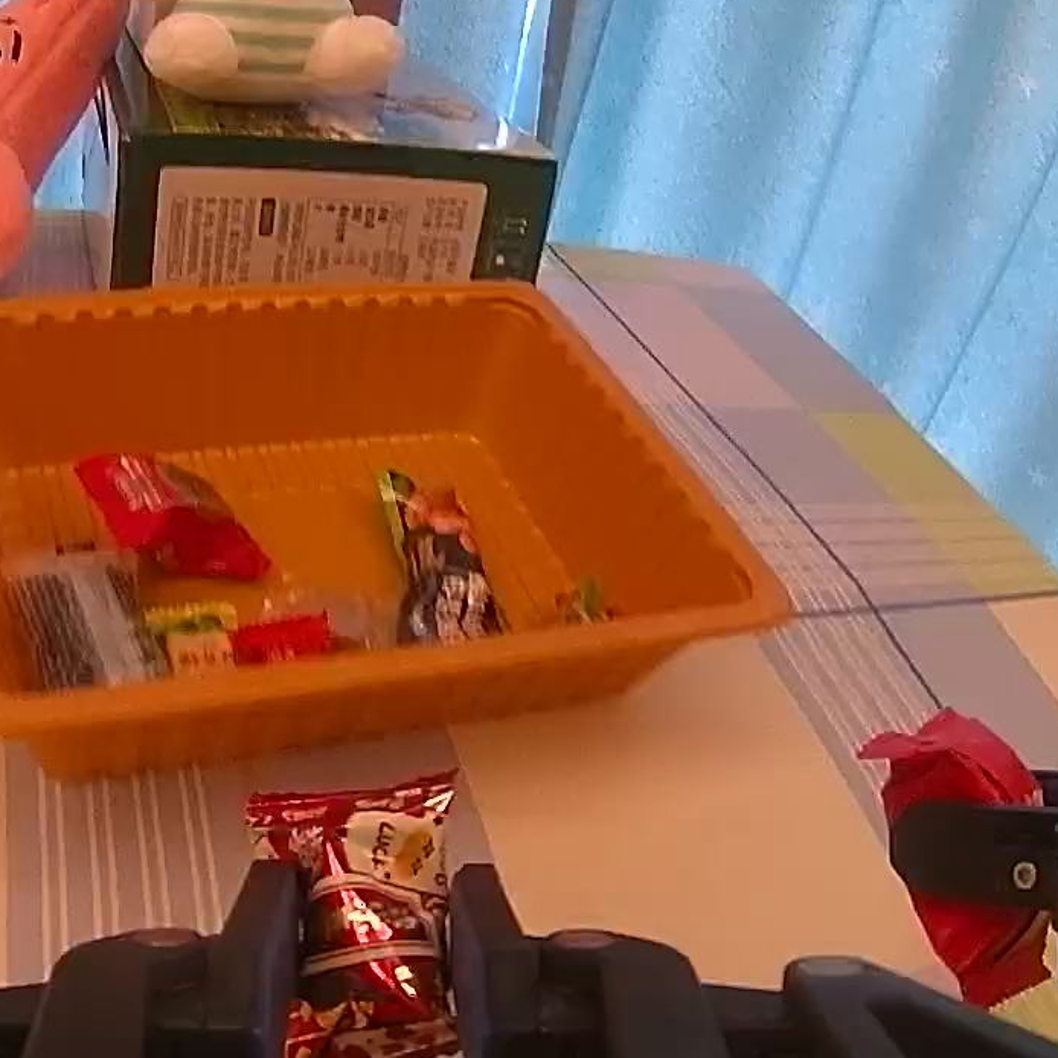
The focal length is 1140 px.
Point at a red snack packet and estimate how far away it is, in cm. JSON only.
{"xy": [159, 511], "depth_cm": 37.2}
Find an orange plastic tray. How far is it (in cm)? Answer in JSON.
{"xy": [302, 394], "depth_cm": 46.6}
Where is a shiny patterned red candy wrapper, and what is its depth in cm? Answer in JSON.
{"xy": [371, 1014], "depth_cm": 13.8}
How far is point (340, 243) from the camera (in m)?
0.491
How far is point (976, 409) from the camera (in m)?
0.920
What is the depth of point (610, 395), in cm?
43.7
